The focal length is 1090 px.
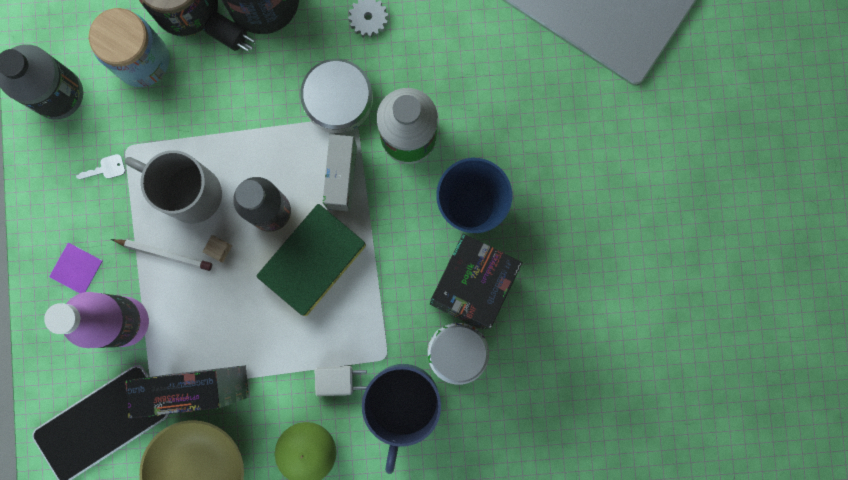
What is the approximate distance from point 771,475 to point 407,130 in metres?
0.593

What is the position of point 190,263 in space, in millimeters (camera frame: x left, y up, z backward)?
(277, -28, -1299)

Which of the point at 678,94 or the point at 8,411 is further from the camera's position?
the point at 8,411

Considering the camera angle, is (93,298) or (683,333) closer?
(93,298)

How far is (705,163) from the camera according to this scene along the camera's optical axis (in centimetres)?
132.3

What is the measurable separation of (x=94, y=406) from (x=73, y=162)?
29.4cm

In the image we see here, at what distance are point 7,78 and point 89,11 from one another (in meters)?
0.179

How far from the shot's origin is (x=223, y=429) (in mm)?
1295

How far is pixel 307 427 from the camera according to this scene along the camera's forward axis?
1246 mm

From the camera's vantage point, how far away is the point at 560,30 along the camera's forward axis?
1.325 meters

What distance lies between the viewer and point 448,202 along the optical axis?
4.309ft

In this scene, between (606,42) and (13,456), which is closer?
(606,42)

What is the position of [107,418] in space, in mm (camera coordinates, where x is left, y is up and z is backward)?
(373, -210, -1287)

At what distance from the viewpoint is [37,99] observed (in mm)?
1226

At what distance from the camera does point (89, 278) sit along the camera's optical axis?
130.6 cm

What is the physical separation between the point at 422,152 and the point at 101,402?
47.9 cm

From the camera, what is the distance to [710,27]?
4.388 ft
